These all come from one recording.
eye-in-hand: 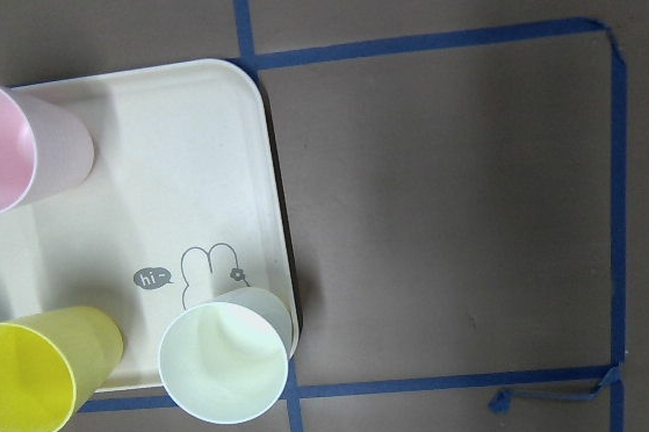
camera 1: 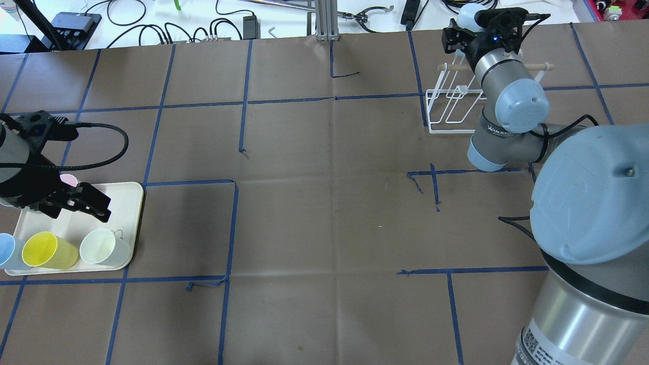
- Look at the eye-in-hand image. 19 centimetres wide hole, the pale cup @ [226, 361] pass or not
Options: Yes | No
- Yes
